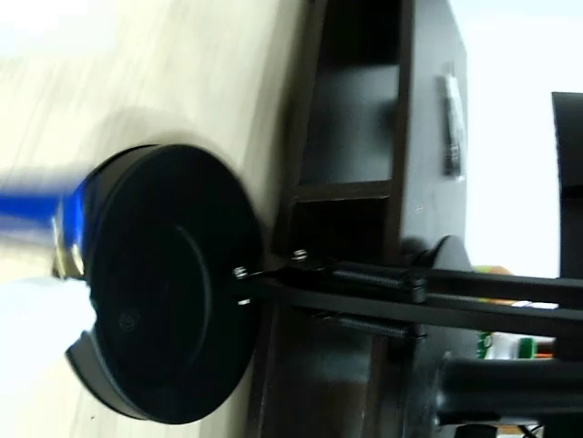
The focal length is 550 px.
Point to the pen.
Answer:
(32, 205)

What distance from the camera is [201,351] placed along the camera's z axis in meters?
0.315

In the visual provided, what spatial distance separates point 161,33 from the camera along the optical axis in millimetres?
295

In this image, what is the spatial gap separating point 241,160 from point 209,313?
0.364ft

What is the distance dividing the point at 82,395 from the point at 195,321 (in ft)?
0.305

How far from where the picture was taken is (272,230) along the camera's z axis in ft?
1.300

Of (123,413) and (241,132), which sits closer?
(123,413)

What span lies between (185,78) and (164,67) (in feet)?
0.067

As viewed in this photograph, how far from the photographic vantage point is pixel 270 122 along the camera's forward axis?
15.95 inches

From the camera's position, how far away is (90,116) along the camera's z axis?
25.0cm

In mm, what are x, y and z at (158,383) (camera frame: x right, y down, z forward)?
(-87, 84, 278)

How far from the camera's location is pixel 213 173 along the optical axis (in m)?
0.301

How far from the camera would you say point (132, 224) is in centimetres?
26.6

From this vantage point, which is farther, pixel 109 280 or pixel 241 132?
pixel 241 132

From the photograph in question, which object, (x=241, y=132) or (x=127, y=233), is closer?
(x=127, y=233)

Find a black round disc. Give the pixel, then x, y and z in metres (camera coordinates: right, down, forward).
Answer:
(165, 284), at (-0.084, 0.029, 0.292)

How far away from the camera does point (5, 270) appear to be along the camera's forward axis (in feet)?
0.664

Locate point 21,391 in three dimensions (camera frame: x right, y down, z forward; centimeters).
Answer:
(-13.8, 7.4, 20.4)

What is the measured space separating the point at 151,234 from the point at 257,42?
18.4 centimetres
